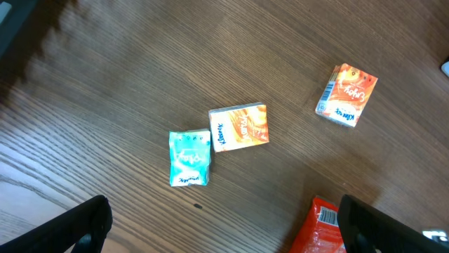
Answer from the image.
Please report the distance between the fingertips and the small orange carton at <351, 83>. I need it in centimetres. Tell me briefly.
Roughly 27.9 cm.
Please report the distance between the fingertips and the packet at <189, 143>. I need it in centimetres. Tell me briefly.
Roughly 18.5 cm.
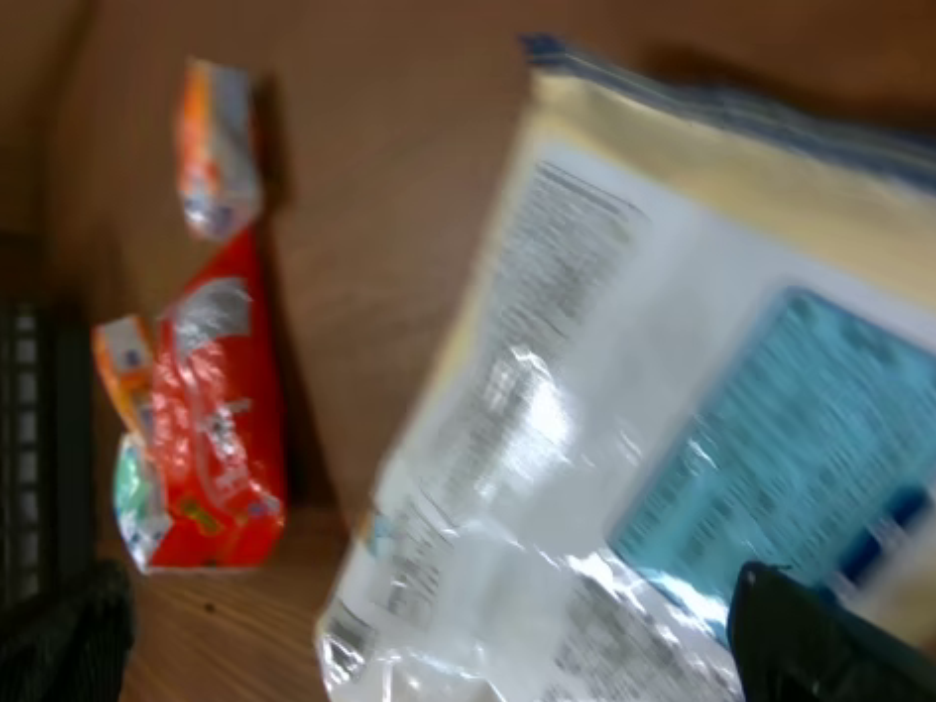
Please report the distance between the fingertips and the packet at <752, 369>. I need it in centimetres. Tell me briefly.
Roughly 8.0 cm.
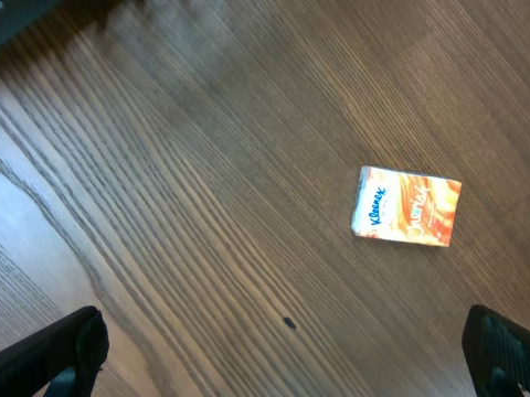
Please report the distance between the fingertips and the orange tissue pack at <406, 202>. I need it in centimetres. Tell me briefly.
Roughly 19.3 cm.
